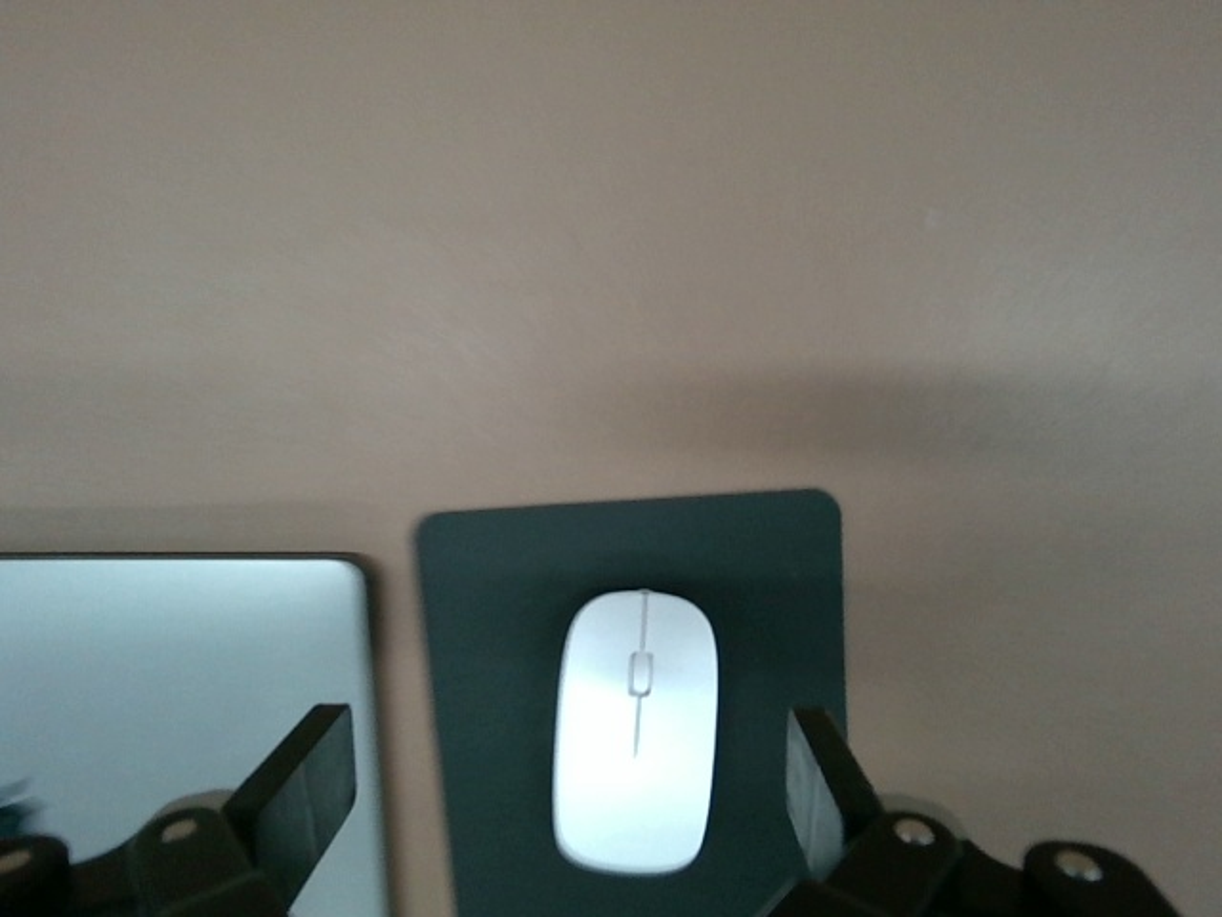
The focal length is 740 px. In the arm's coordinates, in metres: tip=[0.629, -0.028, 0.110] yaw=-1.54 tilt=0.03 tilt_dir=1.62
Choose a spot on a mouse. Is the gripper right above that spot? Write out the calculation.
Mouse: at (634, 749)
Going straight down, the gripper lands at: (598, 611)
Error right in the picture ≈ 0.013 m
Error up in the picture ≈ -0.049 m
Picture right, in the arm's axes = (cos(yaw), sin(yaw)) = (cos(-1.54), sin(-1.54)) = (0.031, -1.000)
Picture up, in the arm's axes = (-sin(yaw), cos(yaw)) = (1.000, 0.031)
Move = error right * picture right + error up * picture up = 0.013 * (0.031, -1.000) + (-0.049) * (1.000, 0.031) = (-0.049, -0.015) m
Target = tip + move = (0.629, -0.028) + (-0.049, -0.015) = (0.580, -0.043) m
Length of the move = sqrt((-0.049)^2 + (-0.015)^2) = 0.051 m
Lined up (within 0.02 m)? 0.051 >= 0.02, so no
